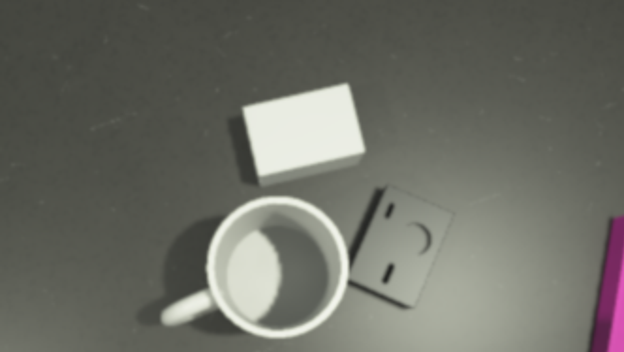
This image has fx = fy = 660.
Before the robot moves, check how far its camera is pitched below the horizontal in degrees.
78
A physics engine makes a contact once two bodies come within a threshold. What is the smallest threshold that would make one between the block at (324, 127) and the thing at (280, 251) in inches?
1
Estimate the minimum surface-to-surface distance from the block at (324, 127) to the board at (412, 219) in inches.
1
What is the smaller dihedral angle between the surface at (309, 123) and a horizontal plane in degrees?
0
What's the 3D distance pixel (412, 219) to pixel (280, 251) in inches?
4
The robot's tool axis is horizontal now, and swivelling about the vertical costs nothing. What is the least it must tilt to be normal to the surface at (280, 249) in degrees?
90
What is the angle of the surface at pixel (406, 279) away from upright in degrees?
90
